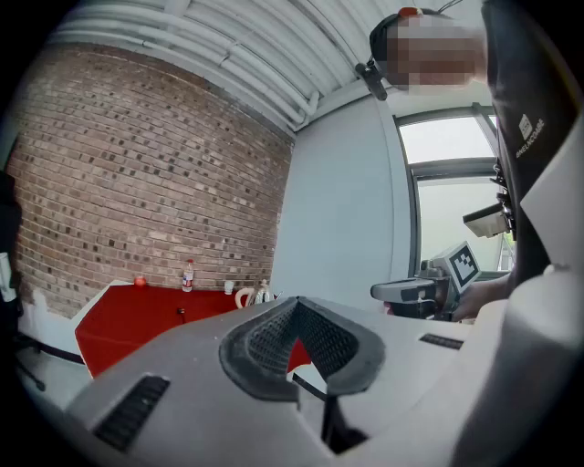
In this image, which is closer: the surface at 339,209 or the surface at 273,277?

surface at 339,209

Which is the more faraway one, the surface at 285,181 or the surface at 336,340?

surface at 285,181

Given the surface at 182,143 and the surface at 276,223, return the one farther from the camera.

surface at 276,223

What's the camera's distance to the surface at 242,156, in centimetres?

110.8

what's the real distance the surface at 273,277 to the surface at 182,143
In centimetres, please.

138.4

